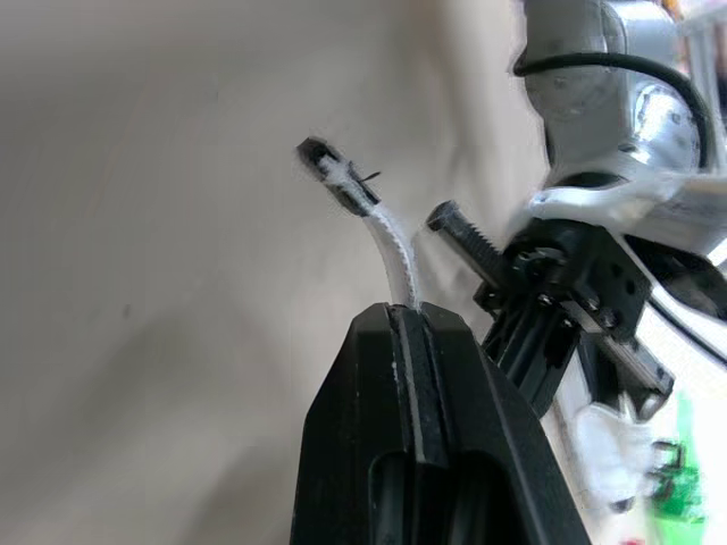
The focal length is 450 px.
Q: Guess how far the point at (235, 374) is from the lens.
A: 116 millimeters
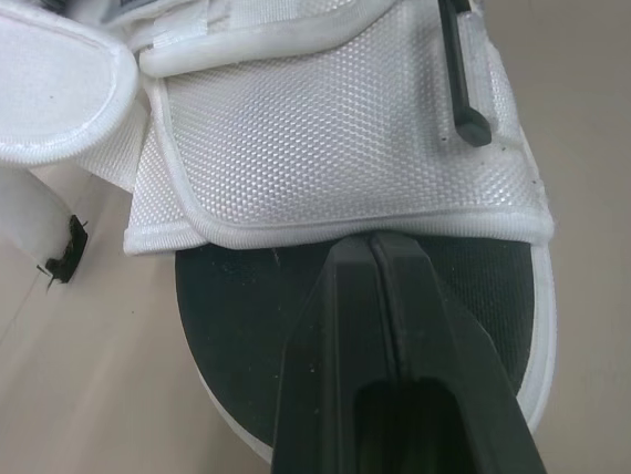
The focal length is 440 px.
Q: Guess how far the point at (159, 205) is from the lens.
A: 118 millimeters
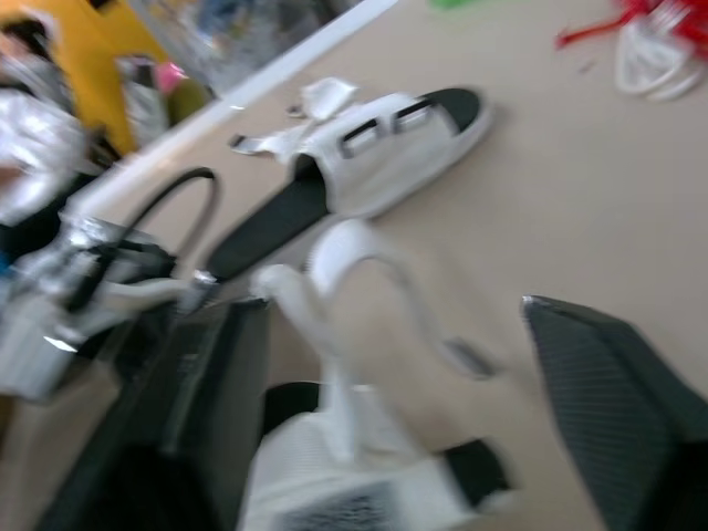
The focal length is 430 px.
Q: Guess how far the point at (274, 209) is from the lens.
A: 311 millimeters
